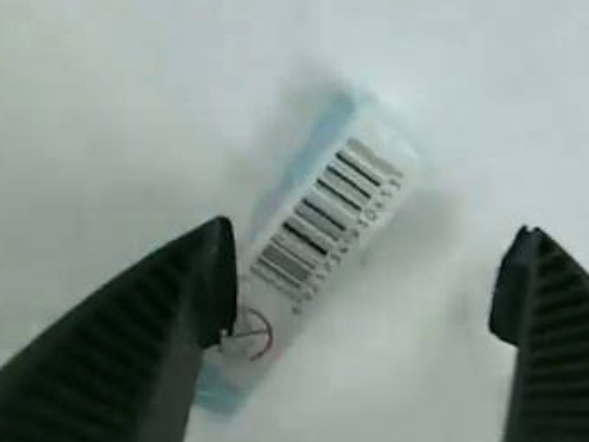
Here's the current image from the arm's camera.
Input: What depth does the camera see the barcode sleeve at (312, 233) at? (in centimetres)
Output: 15.4
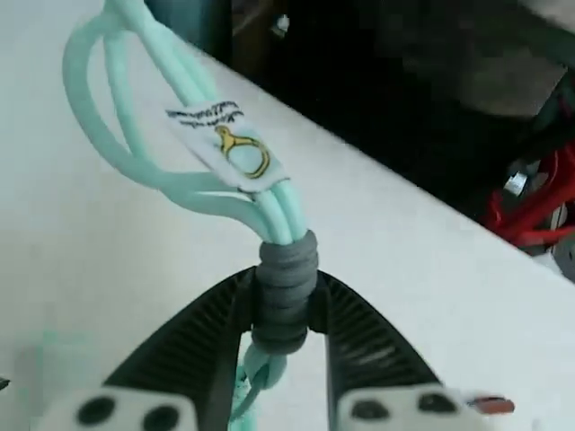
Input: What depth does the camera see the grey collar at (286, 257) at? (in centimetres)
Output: 12.1
